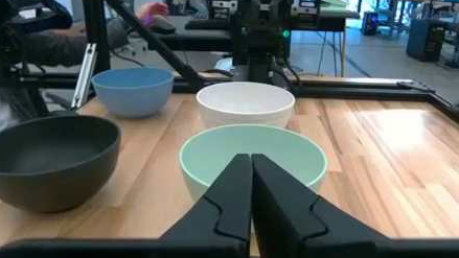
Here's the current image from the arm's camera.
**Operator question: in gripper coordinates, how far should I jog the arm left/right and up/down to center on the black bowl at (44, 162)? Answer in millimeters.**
left by 242 mm and down by 163 mm

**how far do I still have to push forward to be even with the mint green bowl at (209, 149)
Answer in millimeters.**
257 mm

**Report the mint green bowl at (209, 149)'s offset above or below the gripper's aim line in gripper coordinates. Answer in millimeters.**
down by 128 mm

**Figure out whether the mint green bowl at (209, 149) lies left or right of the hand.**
left

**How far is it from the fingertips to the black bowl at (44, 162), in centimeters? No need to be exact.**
41 cm

